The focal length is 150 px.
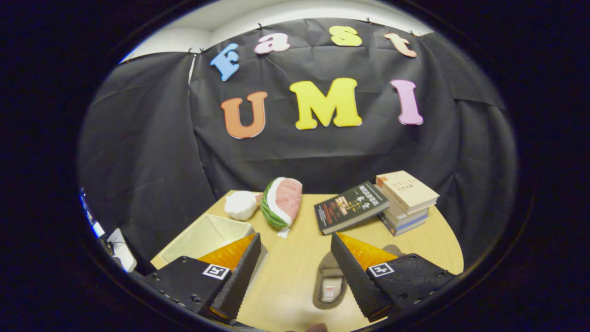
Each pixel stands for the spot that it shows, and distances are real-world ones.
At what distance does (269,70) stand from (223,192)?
1019 millimetres

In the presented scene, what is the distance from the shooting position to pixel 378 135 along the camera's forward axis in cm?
68.6

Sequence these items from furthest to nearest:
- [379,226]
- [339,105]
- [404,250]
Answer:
1. [339,105]
2. [379,226]
3. [404,250]

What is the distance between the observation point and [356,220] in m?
0.45

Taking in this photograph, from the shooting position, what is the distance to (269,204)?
0.51 metres

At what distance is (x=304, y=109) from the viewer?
72.3 centimetres

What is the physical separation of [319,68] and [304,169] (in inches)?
26.27

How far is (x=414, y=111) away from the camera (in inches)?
22.60

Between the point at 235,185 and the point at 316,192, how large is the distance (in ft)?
1.86

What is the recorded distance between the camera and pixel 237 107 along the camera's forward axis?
0.79m

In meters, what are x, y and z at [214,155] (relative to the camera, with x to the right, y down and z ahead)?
(-0.596, -0.105, 0.922)

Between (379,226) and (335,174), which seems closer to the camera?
(379,226)

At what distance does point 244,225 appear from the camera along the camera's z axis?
1.186 feet

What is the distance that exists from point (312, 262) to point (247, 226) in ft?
0.76

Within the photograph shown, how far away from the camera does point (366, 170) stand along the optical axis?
0.76 meters

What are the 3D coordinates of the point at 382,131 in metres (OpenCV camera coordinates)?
(0.437, -0.224, 0.673)

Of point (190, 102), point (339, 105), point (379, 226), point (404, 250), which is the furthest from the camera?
point (190, 102)

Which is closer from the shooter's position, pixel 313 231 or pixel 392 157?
pixel 313 231

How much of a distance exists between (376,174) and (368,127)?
0.30 metres

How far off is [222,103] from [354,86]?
0.81m

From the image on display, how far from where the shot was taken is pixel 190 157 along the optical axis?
857 millimetres

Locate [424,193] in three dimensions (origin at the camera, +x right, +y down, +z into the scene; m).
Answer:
(0.456, 0.106, 0.388)
